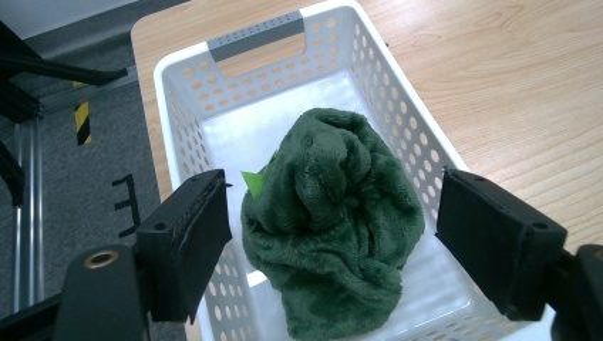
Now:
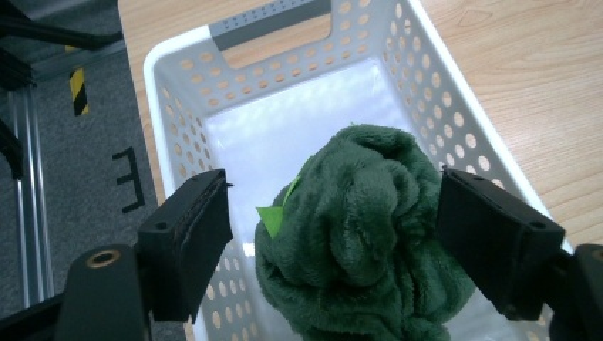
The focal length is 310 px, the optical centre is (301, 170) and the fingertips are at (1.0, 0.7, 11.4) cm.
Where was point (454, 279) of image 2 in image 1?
[401, 227]
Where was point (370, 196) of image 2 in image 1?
[323, 147]
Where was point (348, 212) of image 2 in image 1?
[309, 161]
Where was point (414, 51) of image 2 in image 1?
[370, 60]
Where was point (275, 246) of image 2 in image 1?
[255, 202]
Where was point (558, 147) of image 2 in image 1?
[496, 137]
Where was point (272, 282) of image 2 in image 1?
[253, 235]
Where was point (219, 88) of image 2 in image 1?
[214, 95]
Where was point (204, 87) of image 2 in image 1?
[202, 93]
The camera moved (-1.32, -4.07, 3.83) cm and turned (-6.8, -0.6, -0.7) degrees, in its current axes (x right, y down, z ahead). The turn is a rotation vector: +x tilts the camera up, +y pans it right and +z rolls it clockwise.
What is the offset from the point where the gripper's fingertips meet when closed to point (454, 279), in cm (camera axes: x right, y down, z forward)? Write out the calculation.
Match in image 1: (401, 227)
Lens distortion: small
With the camera's turn undone = (401, 227) rotated by (6.8, 0.6, 0.7) degrees = (403, 191)
Disparity in y = 191 - 279 = -88 px
Pixels from centre = 191 - 170 = 21 px
Depth = (focal length × move down - pixels from centre × move ahead) / disparity = (310 × (-4.07) - 21 × 3.83) / (-88) = (-1261.7 - 80.43) / (-88) = -1342.13 / (-88) = 15.3 cm
Right of the camera = (x - centre x) × depth / focal length = (454 - 301) × 15.3 / 310 = 7.6 cm
Down from the camera = (y - centre y) × depth / focal length = (279 - 170) × 15.3 / 310 = 5.4 cm
From the fingertips = (right, down, depth) - fingertips = (7.6, 5.4, 15.3) - (1.0, 0.7, 11.4) = (6.6, 4.7, 3.9) cm
Is that point where the fingertips would close? no
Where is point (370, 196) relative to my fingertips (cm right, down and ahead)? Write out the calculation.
Match in image 1: (323, 147)
Lens distortion: small
With the camera's turn undone = (323, 147) rotated by (6.8, 0.6, 0.7) degrees = (327, 110)
Disparity in y = 110 - 196 = -86 px
Pixels from centre = 110 - 170 = -60 px
Depth = (focal length × move down - pixels from centre × move ahead) / disparity = (310 × (-4.07) - (-60) × 3.83) / (-86) = (-1261.7 - (-229.8)) / (-86) = -1031.9 / (-86) = 12.0 cm
Right of the camera = (x - centre x) × depth / focal length = (370 - 301) × 12.0 / 310 = 2.7 cm
Down from the camera = (y - centre y) × depth / focal length = (196 - 170) × 12.0 / 310 = 1.0 cm
From the fingertips = (right, down, depth) - fingertips = (2.7, 1.0, 12.0) - (1.0, 0.7, 11.4) = (1.7, 0.3, 0.6) cm
Is that point where the fingertips would close? maybe
